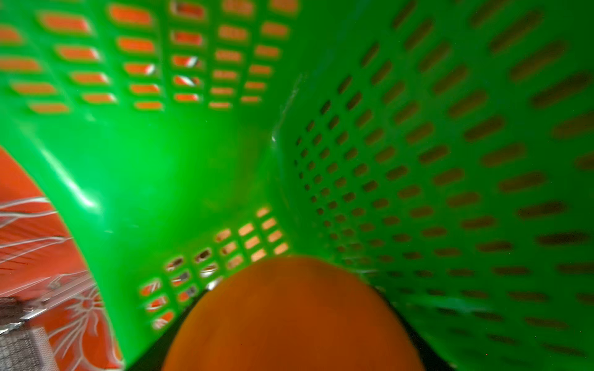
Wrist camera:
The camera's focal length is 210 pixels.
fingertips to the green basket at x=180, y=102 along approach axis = 30 mm
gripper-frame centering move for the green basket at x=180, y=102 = left 44 mm, then up 75 mm
